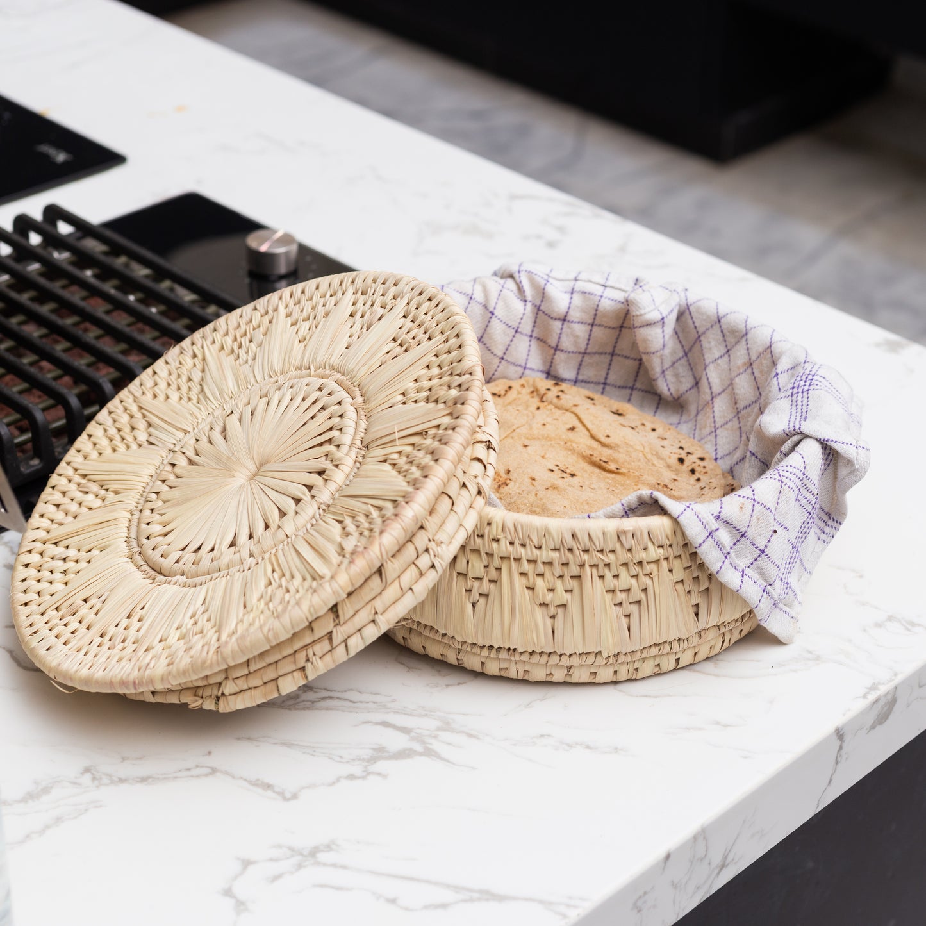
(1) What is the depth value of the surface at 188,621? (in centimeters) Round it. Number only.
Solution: 106
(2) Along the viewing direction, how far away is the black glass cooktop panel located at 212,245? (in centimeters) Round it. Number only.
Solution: 161
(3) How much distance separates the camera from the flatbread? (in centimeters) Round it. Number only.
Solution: 123
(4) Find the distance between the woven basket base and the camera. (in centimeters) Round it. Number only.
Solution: 113
